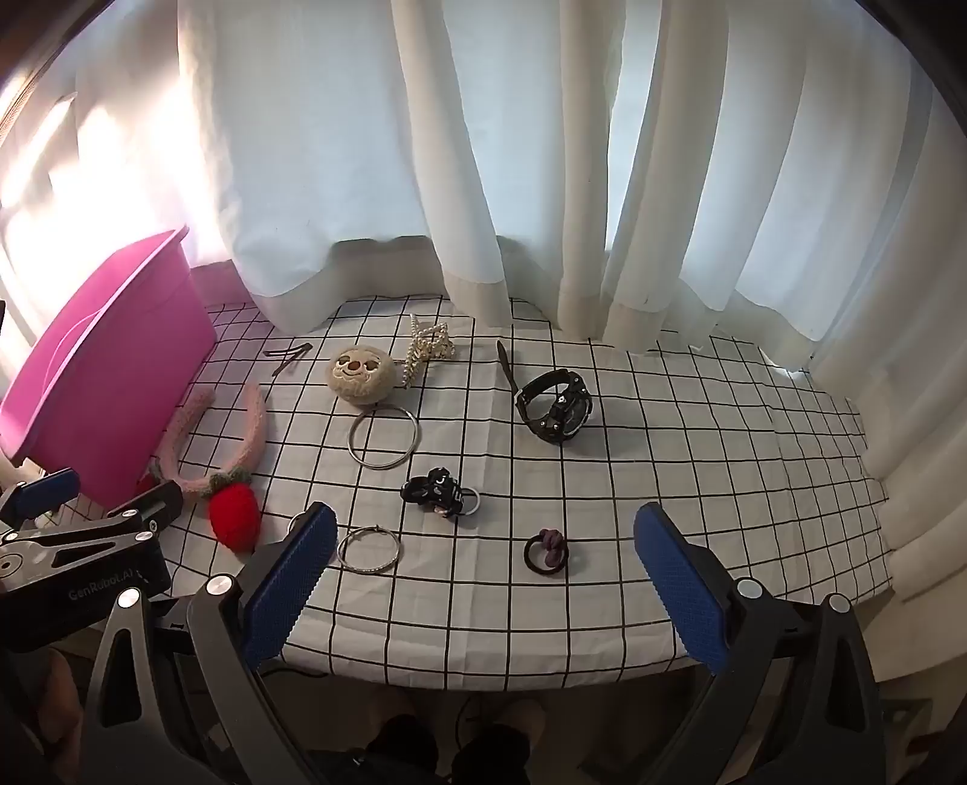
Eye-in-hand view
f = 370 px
will need to grip the plush charm near column 364, row 372, how wide is it
Use a full sentence.
To fit around the plush charm near column 364, row 372, the fingers should spread 2.5 inches.
How far into the scene is the plush charm near column 364, row 372, counting from the camera? Use a full sentence.
The photo places the plush charm near column 364, row 372 at a depth of 13.8 inches.
